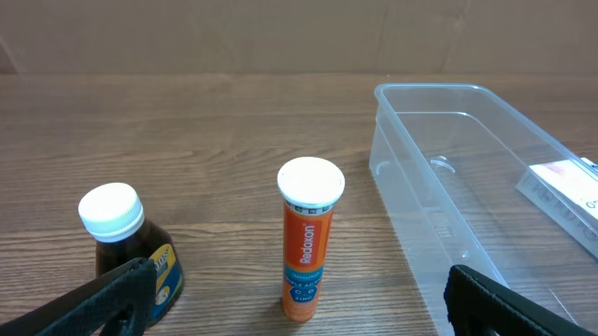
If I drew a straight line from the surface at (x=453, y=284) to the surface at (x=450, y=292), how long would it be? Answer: ~0.4 cm
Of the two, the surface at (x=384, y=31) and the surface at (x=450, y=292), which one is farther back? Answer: the surface at (x=384, y=31)
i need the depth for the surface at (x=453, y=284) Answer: ~9.1 cm
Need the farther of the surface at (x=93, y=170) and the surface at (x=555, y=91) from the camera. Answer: the surface at (x=555, y=91)
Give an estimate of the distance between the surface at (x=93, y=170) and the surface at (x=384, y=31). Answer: ~52.4 cm
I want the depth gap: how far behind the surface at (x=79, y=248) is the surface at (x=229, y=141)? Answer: ~13.8 cm
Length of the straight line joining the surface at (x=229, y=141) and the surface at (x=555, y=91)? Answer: ~62.7 cm
